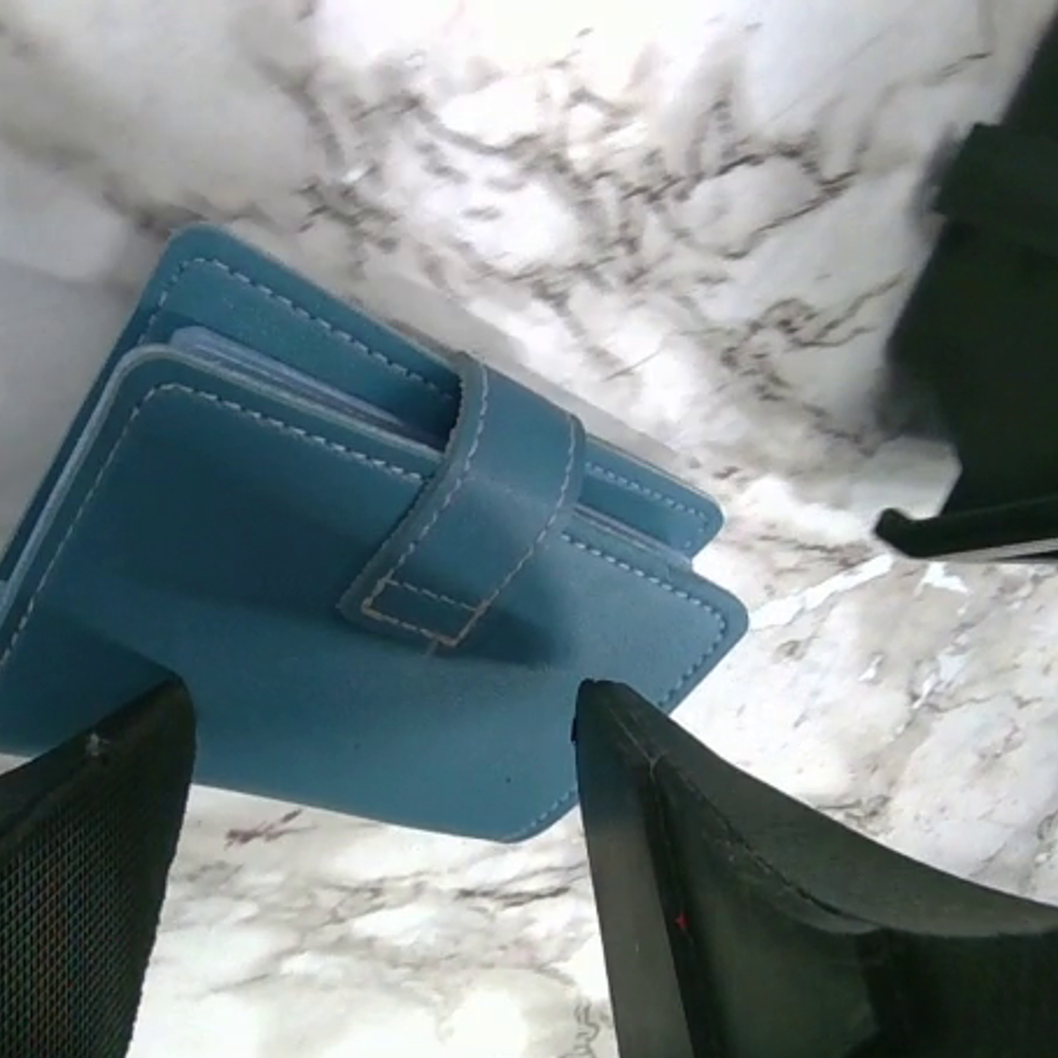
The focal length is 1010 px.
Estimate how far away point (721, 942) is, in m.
0.079
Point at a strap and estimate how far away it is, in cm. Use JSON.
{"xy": [497, 499], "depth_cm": 12.7}
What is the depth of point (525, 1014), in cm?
26.4
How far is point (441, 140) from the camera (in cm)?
13.2
